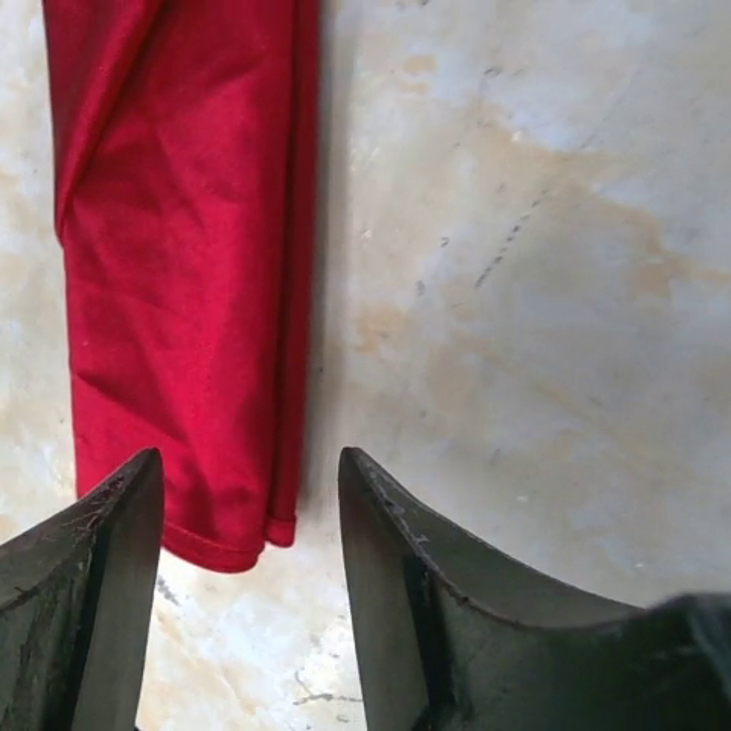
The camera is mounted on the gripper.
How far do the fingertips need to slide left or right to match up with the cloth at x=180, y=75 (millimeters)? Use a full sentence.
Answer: Lining my fingers up with the cloth at x=180, y=75 takes a sideways move of 17 mm left.
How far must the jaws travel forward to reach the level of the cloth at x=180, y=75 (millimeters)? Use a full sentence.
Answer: To be level with the cloth at x=180, y=75, the gripper must still advance 75 mm.
